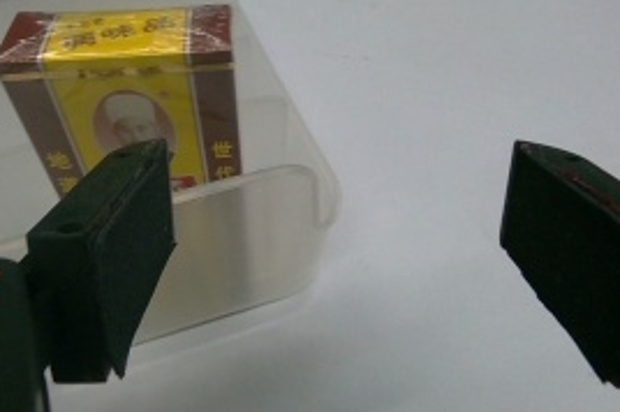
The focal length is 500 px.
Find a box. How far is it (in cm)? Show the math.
Position in the image: (116, 77)
Edge pixels: (14, 104), (233, 95)
Size in pixels = √((233 − 14)² + (104 − 95)²) = 219 px
Physical size ≈ 5.8 cm
Distance from the camera = focal length × physical size / size in pixels = 500 × 5.8 / 219 = 13.2 cm
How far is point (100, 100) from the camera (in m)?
0.134
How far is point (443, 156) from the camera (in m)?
0.275
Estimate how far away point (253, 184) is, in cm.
14.2
